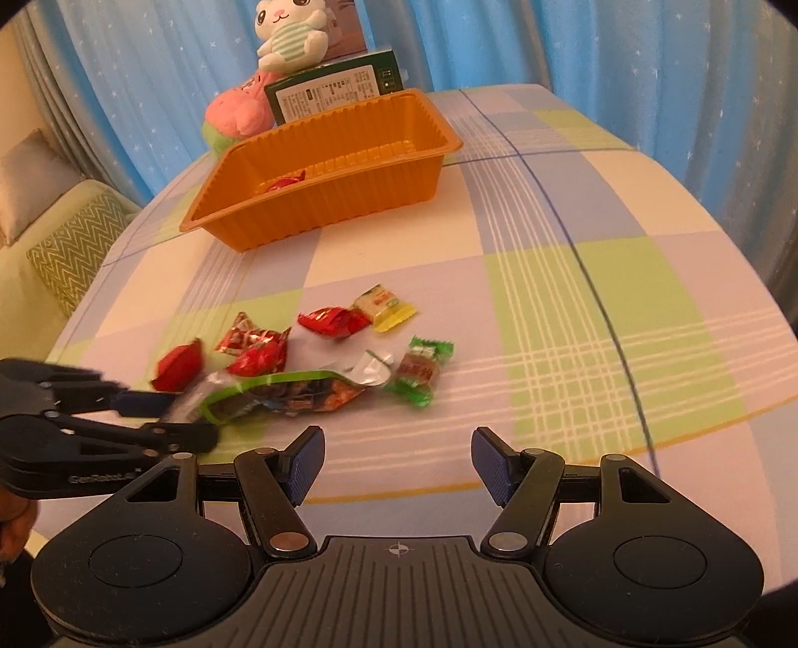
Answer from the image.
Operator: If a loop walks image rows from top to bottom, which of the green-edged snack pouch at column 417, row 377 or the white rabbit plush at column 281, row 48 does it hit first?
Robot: the white rabbit plush
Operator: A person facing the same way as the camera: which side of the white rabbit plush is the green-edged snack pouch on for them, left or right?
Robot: right
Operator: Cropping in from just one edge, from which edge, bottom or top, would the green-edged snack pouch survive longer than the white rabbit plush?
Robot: top
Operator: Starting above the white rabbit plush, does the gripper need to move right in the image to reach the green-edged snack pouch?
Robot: yes
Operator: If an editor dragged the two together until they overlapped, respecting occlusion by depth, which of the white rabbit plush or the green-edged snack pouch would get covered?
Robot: the white rabbit plush
